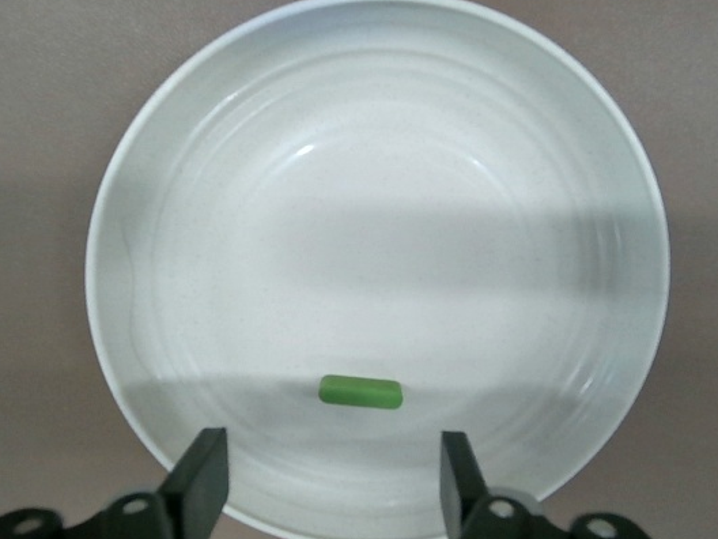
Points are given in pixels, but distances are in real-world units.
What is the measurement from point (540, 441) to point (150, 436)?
0.146 metres

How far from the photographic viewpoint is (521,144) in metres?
0.181

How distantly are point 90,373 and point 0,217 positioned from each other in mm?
68

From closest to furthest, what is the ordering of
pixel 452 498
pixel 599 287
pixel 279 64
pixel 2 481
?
pixel 452 498, pixel 279 64, pixel 599 287, pixel 2 481

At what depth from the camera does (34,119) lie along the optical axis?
0.616 feet

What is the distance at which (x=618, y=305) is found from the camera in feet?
0.617

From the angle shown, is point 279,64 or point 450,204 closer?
point 279,64

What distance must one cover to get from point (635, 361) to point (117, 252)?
0.185 meters

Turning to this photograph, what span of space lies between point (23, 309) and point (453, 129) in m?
0.176

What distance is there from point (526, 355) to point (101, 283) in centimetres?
15.7

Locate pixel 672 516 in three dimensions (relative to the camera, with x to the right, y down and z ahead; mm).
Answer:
(139, 110, 229)

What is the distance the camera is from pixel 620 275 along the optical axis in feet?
0.608

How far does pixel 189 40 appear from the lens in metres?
0.182

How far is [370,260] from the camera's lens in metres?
0.196

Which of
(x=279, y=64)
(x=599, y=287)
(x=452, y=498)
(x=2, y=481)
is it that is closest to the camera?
(x=452, y=498)

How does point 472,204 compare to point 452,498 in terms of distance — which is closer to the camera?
point 452,498

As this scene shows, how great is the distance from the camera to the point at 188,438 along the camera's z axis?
0.201 m

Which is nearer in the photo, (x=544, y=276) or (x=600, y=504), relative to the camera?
(x=544, y=276)

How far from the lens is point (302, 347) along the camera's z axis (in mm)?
204

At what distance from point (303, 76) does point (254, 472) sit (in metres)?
0.149

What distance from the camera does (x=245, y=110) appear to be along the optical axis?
0.583 ft

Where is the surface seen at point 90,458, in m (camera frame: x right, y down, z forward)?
(-0.112, 0.078, 0.221)

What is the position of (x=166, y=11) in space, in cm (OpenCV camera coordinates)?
(-6.6, -8.8, 18.0)
